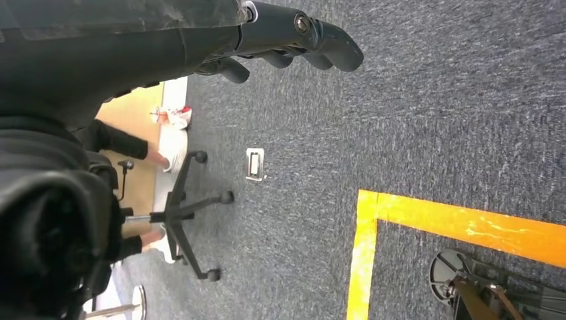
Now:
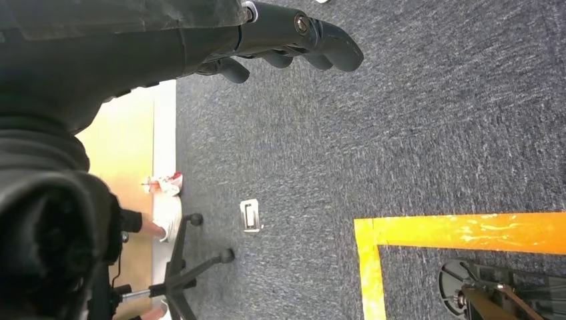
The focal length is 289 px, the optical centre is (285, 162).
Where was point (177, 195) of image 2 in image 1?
[184, 129]
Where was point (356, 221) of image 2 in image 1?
[360, 191]
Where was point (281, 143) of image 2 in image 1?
[298, 96]
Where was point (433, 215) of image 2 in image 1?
[441, 203]
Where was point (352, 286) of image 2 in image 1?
[343, 251]
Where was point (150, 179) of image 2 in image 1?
[159, 109]
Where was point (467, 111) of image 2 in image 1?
[509, 102]
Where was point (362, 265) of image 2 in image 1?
[357, 234]
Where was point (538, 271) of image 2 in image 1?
[535, 278]
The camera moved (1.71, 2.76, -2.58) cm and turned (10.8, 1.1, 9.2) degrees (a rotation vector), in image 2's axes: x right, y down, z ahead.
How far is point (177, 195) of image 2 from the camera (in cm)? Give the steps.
Same point in image 1: (184, 129)
Lens distortion: small
With the camera's turn undone = (184, 129) rotated by (-10.8, -1.1, -9.2) degrees = (178, 201)
Shift in y = 201 - 195 = 6 px, too small to triangulate
Estimated depth ≈ 180.9 cm
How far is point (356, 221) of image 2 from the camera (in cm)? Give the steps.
Same point in image 1: (360, 191)
Lens distortion: small
With the camera's turn undone = (360, 191) rotated by (-10.8, -1.1, -9.2) degrees = (365, 235)
Shift in y = 235 - 221 = 14 px
Pixels from centre = 235 - 162 = 73 px
Depth = (focal length · move down - pixels from centre · move ahead) / shift = (289 · 2.76 - 73 · (-2.58)) / 14 = (797.64 - (-188.34)) / 14 = 985.98 / 14 = 70.4 cm
